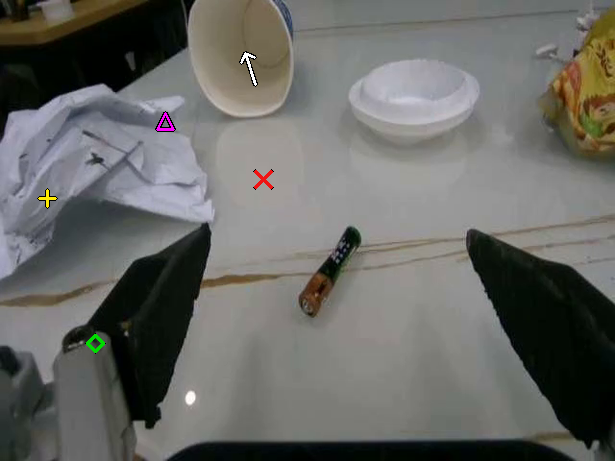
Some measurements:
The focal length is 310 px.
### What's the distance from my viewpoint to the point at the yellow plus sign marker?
Approx. 16.0 cm.

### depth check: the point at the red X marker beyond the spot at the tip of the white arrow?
No.

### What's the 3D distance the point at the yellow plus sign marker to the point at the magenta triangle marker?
Approx. 8.9 cm.

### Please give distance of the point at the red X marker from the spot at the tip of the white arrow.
Approx. 11.3 cm.

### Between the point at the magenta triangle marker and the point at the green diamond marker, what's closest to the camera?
The point at the green diamond marker.

